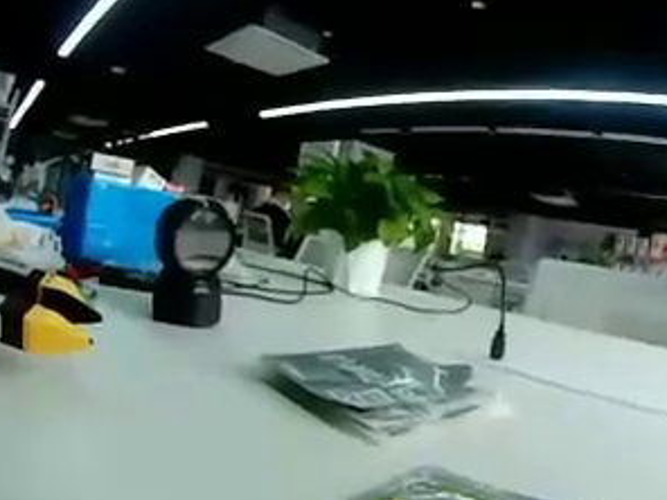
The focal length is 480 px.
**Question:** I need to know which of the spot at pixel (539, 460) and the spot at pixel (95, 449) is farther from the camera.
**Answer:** Probably the spot at pixel (539, 460).

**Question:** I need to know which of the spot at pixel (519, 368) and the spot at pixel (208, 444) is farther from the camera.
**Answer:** Probably the spot at pixel (519, 368).

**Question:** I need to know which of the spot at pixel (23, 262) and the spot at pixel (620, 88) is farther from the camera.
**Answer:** Probably the spot at pixel (620, 88).

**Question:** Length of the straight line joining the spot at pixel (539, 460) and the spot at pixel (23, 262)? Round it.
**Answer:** Looks like 64 centimeters.

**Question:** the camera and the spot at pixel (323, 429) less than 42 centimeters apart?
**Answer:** Yes

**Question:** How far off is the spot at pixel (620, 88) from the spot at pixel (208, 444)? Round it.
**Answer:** The distance is about 408 centimeters.

